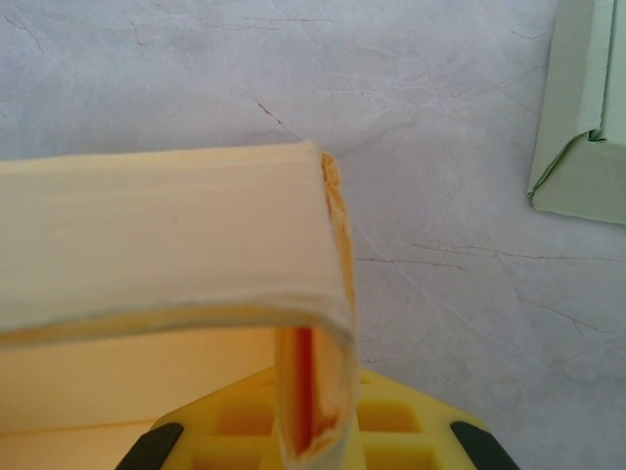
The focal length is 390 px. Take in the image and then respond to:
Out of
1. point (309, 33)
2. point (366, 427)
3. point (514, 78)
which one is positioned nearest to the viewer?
point (366, 427)

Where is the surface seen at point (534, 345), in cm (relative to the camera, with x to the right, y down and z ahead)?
(7.5, 3.6, 12.6)

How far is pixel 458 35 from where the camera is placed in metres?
0.178

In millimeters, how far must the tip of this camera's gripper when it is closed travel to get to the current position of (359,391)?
22

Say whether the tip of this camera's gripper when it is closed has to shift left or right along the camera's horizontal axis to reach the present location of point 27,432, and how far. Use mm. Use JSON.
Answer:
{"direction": "left", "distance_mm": 100}

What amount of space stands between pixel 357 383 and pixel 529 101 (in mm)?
146

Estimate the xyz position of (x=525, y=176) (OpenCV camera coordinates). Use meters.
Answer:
(0.084, -0.023, 0.148)

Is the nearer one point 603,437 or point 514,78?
point 603,437

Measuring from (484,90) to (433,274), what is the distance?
8.7 centimetres

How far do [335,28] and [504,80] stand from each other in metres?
0.085

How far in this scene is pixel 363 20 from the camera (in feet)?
0.628

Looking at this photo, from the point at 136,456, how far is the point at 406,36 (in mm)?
194

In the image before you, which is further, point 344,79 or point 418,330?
point 344,79

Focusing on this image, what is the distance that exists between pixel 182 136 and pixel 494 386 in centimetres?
16.4

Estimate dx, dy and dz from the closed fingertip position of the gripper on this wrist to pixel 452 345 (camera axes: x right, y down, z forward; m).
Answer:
(0.047, 0.002, 0.037)

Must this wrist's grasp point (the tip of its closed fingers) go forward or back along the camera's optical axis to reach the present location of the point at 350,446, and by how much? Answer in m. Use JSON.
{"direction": "back", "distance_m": 0.036}

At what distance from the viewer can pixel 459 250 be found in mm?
141

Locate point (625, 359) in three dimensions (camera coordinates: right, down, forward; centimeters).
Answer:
(10.0, 3.9, 12.0)

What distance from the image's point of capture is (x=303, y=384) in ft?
0.250

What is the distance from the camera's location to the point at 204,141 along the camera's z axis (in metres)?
0.178

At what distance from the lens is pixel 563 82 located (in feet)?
0.437

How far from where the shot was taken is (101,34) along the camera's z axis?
0.218 m

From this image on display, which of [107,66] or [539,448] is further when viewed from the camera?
[107,66]

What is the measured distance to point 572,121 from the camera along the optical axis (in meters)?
0.112

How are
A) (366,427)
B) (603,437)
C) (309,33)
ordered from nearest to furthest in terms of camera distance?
(366,427), (603,437), (309,33)

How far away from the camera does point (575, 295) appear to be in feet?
0.424
